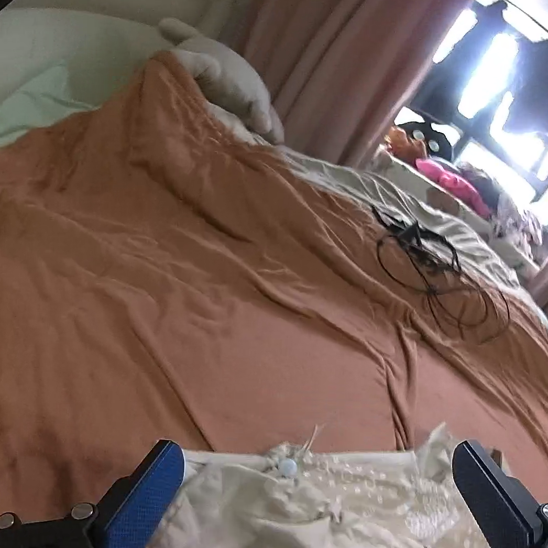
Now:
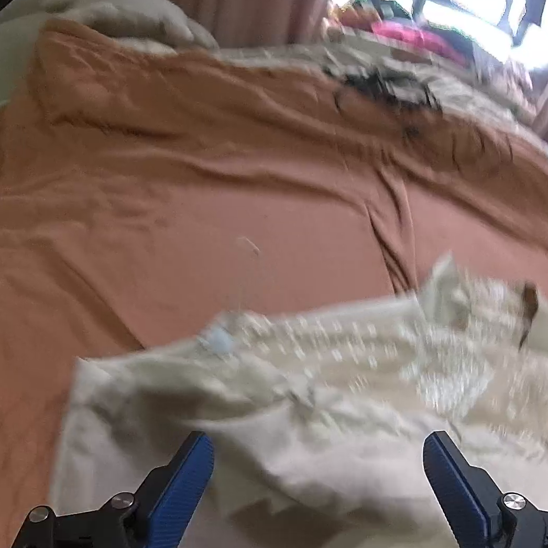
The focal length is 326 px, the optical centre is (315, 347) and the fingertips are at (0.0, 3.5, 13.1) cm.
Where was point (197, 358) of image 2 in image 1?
[272, 474]
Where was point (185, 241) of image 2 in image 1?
[246, 360]
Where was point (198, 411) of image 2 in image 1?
[268, 513]
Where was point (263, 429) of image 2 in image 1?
[310, 533]
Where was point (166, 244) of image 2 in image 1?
[230, 357]
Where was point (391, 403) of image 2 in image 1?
[388, 528]
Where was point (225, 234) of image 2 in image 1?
[278, 364]
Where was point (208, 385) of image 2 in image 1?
[278, 496]
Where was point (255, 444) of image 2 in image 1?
[306, 542]
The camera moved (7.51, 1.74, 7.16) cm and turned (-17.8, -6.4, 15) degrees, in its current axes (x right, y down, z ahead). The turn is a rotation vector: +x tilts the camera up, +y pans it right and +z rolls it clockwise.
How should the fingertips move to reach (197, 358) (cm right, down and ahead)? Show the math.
Match in image 1: (272, 474)
Lens distortion: small
With the camera's turn undone = (272, 474) rotated by (17.8, 6.4, -15) degrees = (329, 369)
Disparity in x = 329 − 197 = 132 px
Pixels from centre = 329 − 315 = 14 px
Depth = (focal length × move right − pixels from centre × move ahead) / disparity = (326 × 7.51 − 14 × 7.16) / 132 = (2448.26 − 100.24) / 132 = 2348.02 / 132 = 17.8 cm
Right of the camera ≈ -6.7 cm
Down from the camera ≈ 0.6 cm
Offset = (right, down, depth) − fingertips = (-6.7, 0.6, 17.8) − (0.0, 3.5, 13.1) = (-6.7, -2.9, 4.7) cm
Between the fingers? no
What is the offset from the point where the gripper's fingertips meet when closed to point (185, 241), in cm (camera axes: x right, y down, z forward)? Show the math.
Match in image 1: (246, 360)
Lens distortion: too large to triangulate
Depth by eye ≈ 26.2 cm
Right of the camera ≈ -11.5 cm
Down from the camera ≈ -9.4 cm
Offset = (right, down, depth) − fingertips = (-11.5, -9.4, 26.2) − (0.0, 3.5, 13.1) = (-11.5, -12.9, 13.1) cm
Between the fingers? no
